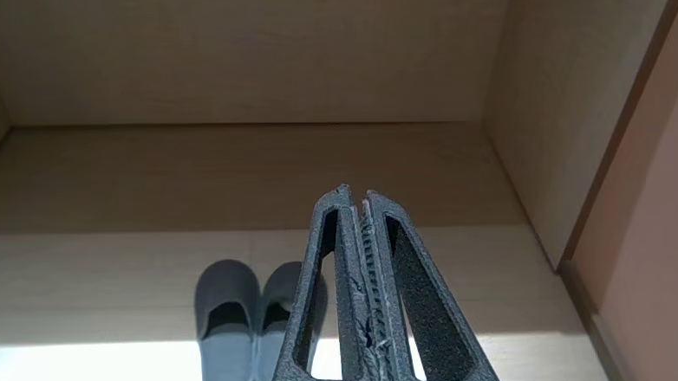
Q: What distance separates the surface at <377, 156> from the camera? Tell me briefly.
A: 129.4 centimeters or so.
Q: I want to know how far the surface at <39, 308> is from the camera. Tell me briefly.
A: It's roughly 91.5 centimeters from the lens.
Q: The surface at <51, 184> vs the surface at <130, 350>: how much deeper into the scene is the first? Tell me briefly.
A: Approximately 31.6 centimeters.
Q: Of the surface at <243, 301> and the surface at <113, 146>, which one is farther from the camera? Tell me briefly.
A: My answer is the surface at <113, 146>.
